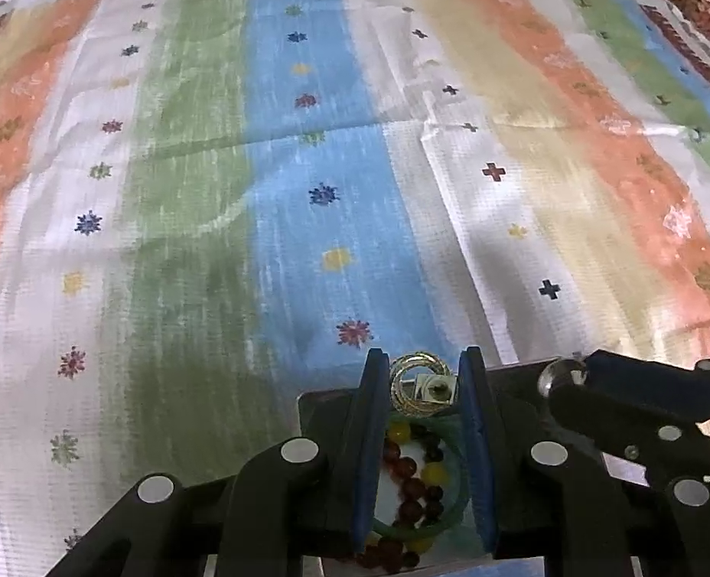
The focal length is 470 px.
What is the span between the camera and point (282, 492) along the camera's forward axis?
0.072 metres

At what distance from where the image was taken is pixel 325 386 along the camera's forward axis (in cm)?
27.7

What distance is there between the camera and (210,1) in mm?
494

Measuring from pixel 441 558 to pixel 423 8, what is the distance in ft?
1.929

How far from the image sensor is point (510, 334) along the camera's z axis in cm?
30.1

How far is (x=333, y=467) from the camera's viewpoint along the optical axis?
81 mm

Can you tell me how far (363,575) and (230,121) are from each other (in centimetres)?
36.1

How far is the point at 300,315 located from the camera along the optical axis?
301 mm

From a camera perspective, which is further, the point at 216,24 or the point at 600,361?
the point at 216,24

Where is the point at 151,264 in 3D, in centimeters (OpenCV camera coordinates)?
(-14.3, -1.4, 30.9)

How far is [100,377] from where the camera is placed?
259 millimetres

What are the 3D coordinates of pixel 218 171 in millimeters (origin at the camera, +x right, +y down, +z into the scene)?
(-111, -91, 359)

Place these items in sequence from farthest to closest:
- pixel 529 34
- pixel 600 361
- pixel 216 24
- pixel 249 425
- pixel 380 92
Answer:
1. pixel 529 34
2. pixel 216 24
3. pixel 380 92
4. pixel 249 425
5. pixel 600 361

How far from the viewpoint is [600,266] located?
1.098 feet

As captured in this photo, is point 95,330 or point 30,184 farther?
point 30,184

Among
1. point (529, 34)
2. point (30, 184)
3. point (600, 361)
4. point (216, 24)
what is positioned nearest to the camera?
point (600, 361)

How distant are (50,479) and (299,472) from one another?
240mm

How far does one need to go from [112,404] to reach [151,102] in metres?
0.286

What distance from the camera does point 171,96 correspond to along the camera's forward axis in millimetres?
401

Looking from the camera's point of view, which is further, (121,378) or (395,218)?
(395,218)

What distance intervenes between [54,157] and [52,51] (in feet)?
0.679

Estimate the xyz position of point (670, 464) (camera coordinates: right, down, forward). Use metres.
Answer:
(0.082, 0.050, 0.099)

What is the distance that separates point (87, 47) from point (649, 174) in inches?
25.28
